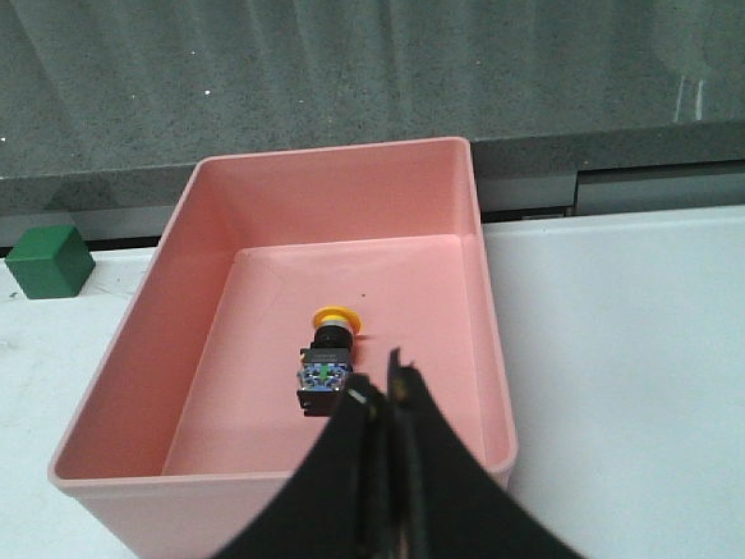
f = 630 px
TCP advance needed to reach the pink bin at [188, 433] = 0.281 meters.
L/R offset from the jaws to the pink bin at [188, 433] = 0.138 meters left.
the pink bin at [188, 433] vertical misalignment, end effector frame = 0.213 meters down.
